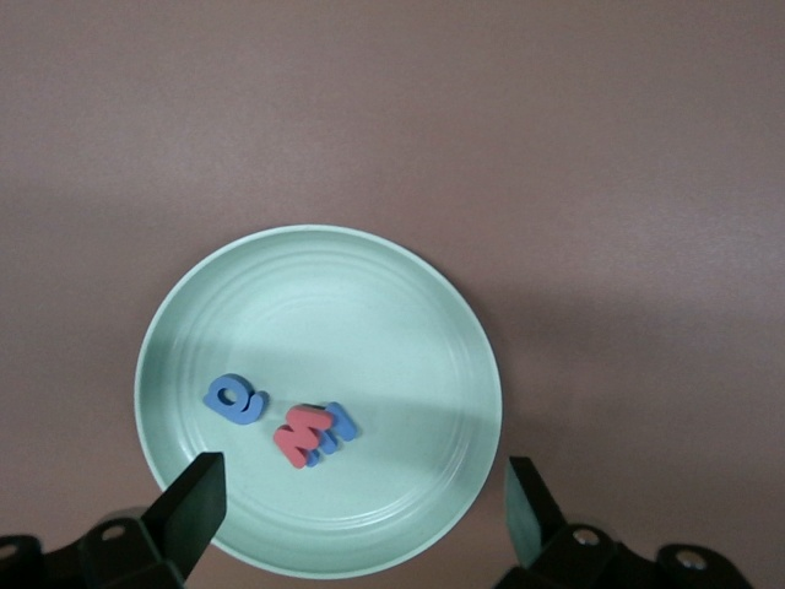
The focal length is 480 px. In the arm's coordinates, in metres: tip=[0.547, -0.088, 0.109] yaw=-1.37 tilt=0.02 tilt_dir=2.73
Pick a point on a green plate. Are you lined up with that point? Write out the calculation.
Green plate: pixel (323, 313)
Spot straight below the gripper: (381, 386)
Offset right in the image ≈ -0.032 m
Offset up in the image ≈ 0.044 m
Image right, in the arm's axes = (cos(yaw), sin(yaw)) = (cos(-1.37), sin(-1.37)) = (0.199, -0.980)
Image up, in the arm's axes = (-sin(yaw), cos(yaw)) = (0.980, 0.199)
Move = offset right * image right + offset up * image up = -0.032 * (0.199, -0.980) + 0.044 * (0.980, 0.199) = (0.037, 0.040) m
Goal = tip + move = (0.547, -0.088) + (0.037, 0.040) = (0.584, -0.048) m
Distance to move = sqrt(0.037^2 + 0.040^2) = 0.054 m
Lined up (within 0.02 m)? 0.054 >= 0.02, so no
